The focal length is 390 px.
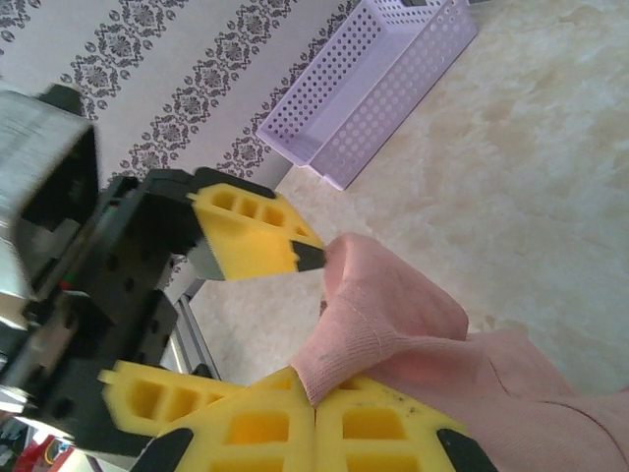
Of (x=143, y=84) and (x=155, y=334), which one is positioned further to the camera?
(x=143, y=84)

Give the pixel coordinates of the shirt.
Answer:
(432, 324)

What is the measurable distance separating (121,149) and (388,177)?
0.443 meters

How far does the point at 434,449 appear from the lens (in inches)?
2.26

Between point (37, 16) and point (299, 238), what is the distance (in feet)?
2.004

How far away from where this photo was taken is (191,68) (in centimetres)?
65.0

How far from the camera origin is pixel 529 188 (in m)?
0.385

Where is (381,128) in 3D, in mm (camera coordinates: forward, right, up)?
(567, 98, 164)

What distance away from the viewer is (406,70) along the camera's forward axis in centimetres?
53.8

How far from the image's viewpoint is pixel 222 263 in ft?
0.643

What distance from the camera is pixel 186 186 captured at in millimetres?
173

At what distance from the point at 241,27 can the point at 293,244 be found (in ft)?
2.054

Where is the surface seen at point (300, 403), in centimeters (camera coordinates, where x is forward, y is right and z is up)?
(7.2, -0.3, -3.0)

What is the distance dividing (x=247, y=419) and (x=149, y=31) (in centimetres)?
69.1

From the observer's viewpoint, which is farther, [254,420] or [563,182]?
[563,182]

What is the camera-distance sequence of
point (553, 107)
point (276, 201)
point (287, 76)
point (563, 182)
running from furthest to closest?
point (287, 76)
point (553, 107)
point (563, 182)
point (276, 201)

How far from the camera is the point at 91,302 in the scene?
0.455 ft

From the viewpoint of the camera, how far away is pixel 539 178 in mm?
382
